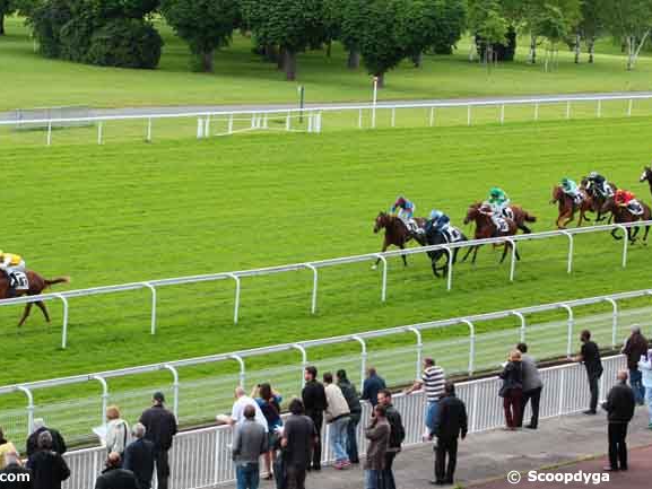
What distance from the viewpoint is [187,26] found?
54.1 metres

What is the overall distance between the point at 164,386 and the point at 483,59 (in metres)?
58.1

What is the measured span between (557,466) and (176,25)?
4217 cm

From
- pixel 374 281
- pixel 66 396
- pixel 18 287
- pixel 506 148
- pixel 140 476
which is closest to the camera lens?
pixel 140 476

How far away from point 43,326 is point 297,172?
40.2 feet

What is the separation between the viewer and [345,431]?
13917 millimetres

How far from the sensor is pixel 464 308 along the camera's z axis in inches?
800

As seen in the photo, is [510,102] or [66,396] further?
[510,102]

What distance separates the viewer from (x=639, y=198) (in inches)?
1187

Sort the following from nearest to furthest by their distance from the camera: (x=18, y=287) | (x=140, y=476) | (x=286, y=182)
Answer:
1. (x=140, y=476)
2. (x=18, y=287)
3. (x=286, y=182)

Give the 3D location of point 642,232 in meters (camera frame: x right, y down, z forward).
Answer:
(5.45, -0.21, 26.29)

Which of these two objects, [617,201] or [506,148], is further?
[506,148]

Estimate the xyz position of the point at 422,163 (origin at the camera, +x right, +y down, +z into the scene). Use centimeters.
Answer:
(199, -169, 3160)

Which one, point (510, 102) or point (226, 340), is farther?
point (510, 102)

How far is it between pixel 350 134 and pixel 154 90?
47.5ft

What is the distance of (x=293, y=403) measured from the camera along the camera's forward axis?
1219 cm

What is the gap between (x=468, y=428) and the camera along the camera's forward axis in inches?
596

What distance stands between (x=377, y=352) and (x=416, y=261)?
7.74 meters

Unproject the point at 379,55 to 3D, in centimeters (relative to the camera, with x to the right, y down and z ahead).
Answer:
(174, -617, 4977)

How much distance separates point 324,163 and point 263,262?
8.69m

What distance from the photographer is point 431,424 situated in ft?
45.3

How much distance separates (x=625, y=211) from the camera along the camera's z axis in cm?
2477

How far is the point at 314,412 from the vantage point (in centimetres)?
1336
